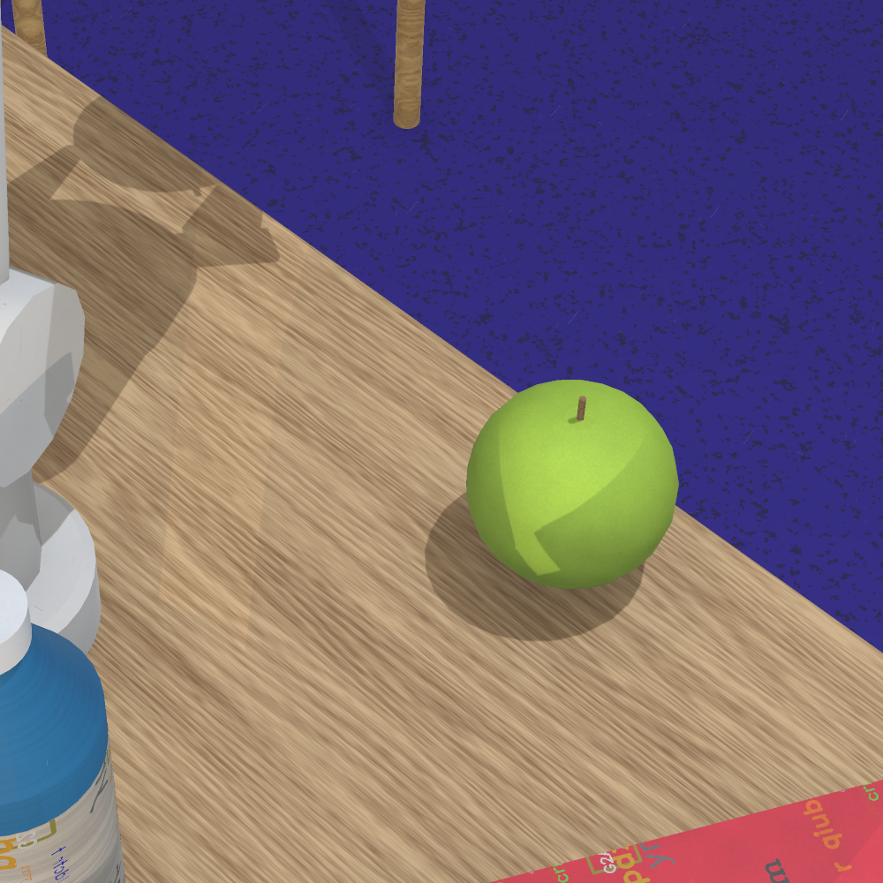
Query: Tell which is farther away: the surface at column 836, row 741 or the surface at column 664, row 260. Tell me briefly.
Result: Farther: the surface at column 664, row 260
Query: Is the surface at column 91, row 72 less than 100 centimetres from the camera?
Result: no
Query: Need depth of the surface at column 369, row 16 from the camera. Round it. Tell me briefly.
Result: Looks like 258 centimetres.
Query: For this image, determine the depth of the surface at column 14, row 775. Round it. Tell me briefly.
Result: Around 65 centimetres.
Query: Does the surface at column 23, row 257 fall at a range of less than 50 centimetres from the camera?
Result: no
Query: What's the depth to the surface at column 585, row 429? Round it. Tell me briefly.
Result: 81 centimetres.
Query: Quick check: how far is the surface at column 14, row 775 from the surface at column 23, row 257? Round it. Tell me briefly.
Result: approx 35 centimetres
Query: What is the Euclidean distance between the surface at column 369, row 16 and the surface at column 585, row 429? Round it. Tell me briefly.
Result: Approximately 183 centimetres.
